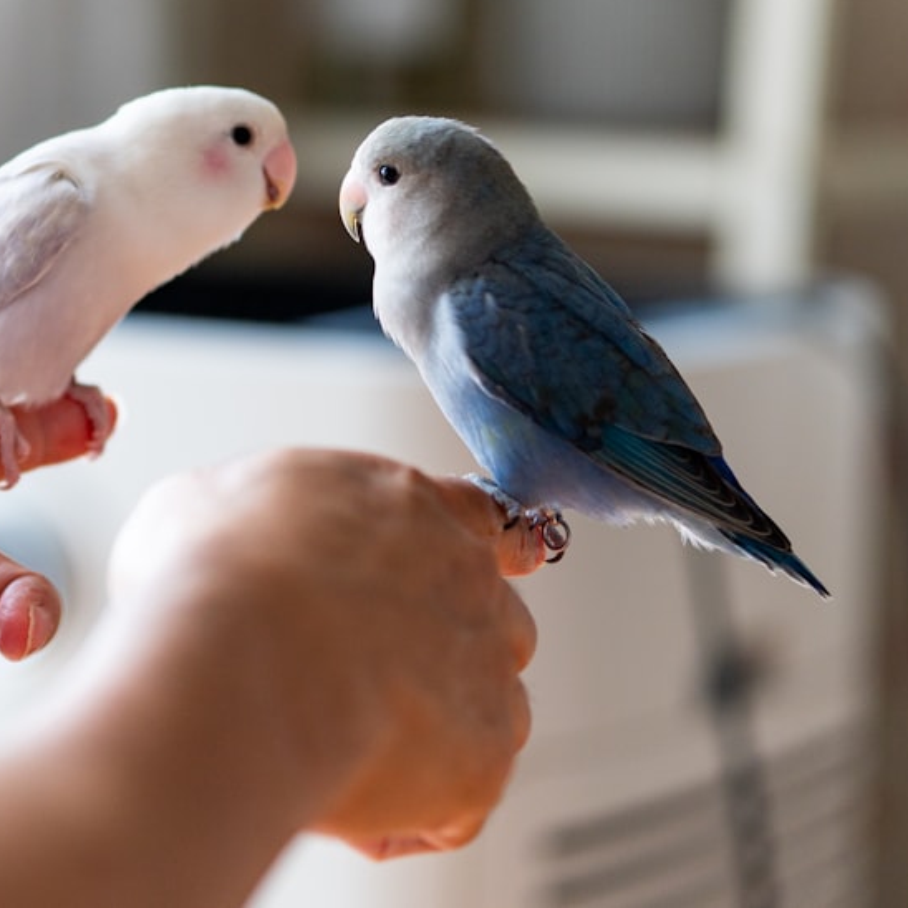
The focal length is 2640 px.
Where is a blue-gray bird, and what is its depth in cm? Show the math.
Position in the image: (539, 350)
Opposite edges: (360, 148), (824, 595)
Span in the image = √((824 − 360)² + (595 − 148)²) = 644 px
Actual span ≈ 12.7 cm
Distance = focal length × actual span / span in the image = 2640 × 12.7 / 644 = 52.1 cm
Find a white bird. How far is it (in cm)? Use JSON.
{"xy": [55, 262], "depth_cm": 54.9}
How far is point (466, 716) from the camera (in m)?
0.557
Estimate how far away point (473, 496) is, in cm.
56.3
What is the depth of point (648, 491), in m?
0.518
